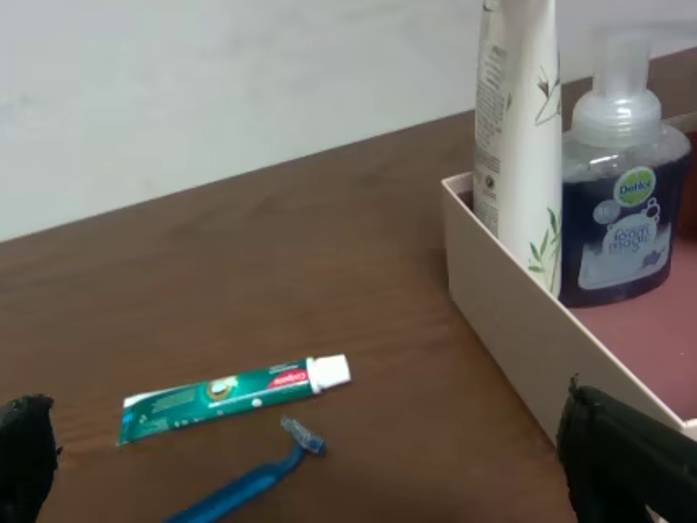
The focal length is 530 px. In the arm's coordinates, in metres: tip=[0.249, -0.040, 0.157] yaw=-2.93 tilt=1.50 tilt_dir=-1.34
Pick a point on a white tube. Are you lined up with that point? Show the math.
White tube: at (518, 67)
Going straight down, the gripper lands: below the picture
Error right in the picture ≈ 0.101 m
Error up in the picture ≈ 0.173 m
Picture right, in the arm's axes = (cos(yaw), sin(yaw)) = (cos(-2.93), sin(-2.93)) = (-0.978, -0.210)
Picture up, in the arm's axes = (-sin(yaw), cos(yaw)) = (0.210, -0.978)
Move = error right · picture right + error up · picture up = 0.101 · (-0.978, -0.210) + 0.173 · (0.210, -0.978) = (-0.062, -0.190) m
Target = tip + move = (0.249, -0.040) + (-0.062, -0.190) = (0.187, -0.230) m
Distance to move = √((-0.062)² + (-0.190)²) = 0.200 m
Lined up (within 0.02 m)? 0.200 ≥ 0.02, so no
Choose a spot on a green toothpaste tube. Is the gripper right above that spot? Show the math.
Green toothpaste tube: at (170, 409)
Going straight down, the gripper lands: below the picture
Error right in the picture ≈ -0.107 m
Error up in the picture ≈ 0.155 m
Picture right, in the arm's axes = (cos(yaw), sin(yaw)) = (cos(-2.93), sin(-2.93)) = (-0.978, -0.210)
Picture up, in the arm's axes = (-sin(yaw), cos(yaw)) = (0.210, -0.978)
Move = error right · picture right + error up · picture up = -0.107 · (-0.978, -0.210) + 0.155 · (0.210, -0.978) = (0.137, -0.129) m
Target = tip + move = (0.249, -0.040) + (0.137, -0.129) = (0.386, -0.169) m
Distance to move = √(0.137² + (-0.129)²) = 0.188 m
Lined up (within 0.02 m)? 0.188 ≥ 0.02, so no
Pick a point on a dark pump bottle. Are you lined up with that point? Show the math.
Dark pump bottle: at (627, 152)
Going straight down, the gripper lands: below the picture
Error right in the picture ≈ 0.170 m
Error up in the picture ≈ 0.200 m
Picture right, in the arm's axes = (cos(yaw), sin(yaw)) = (cos(-2.93), sin(-2.93)) = (-0.978, -0.210)
Picture up, in the arm's axes = (-sin(yaw), cos(yaw)) = (0.210, -0.978)
Move = error right · picture right + error up · picture up = 0.170 · (-0.978, -0.210) + 0.200 · (0.210, -0.978) = (-0.124, -0.231) m
Target = tip + move = (0.249, -0.040) + (-0.124, -0.231) = (0.125, -0.271) m
Distance to move = √((-0.124)² + (-0.231)²) = 0.262 m
Lined up (within 0.02 m)? 0.262 ≥ 0.02, so no
